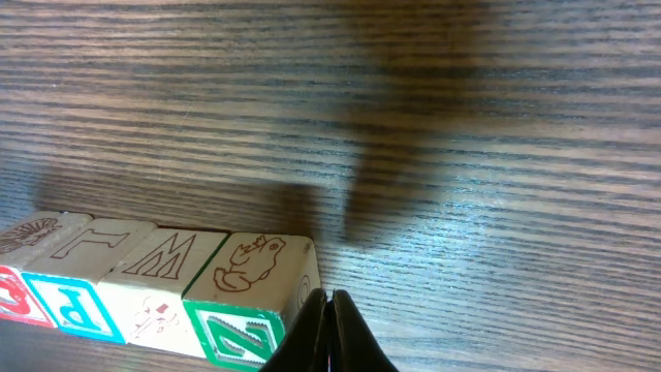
After the wrist spins the camera 180 degrees about its viewing axis, where does the pale block near (63, 277) appear, left or right?
right
With x set to the pale block near (63, 277)'s center column, would img[:, :x] contain the small wooden block near (246, 295)'s center?
no
